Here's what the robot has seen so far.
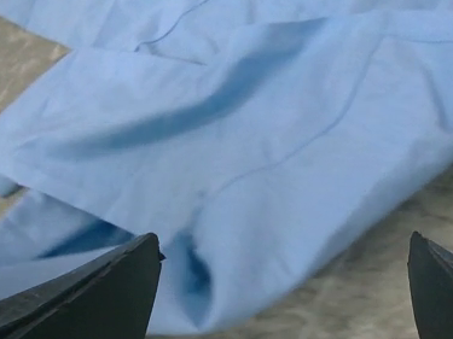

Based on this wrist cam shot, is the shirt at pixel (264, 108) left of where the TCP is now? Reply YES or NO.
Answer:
YES
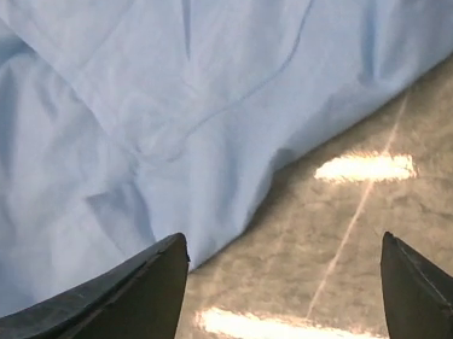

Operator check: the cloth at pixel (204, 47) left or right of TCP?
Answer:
left
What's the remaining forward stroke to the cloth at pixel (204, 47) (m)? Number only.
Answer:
0.222
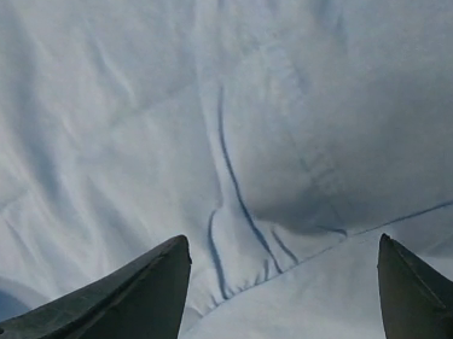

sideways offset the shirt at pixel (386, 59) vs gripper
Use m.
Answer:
0.030 right
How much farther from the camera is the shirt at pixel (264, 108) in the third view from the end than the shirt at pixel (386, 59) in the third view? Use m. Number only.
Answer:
0.218
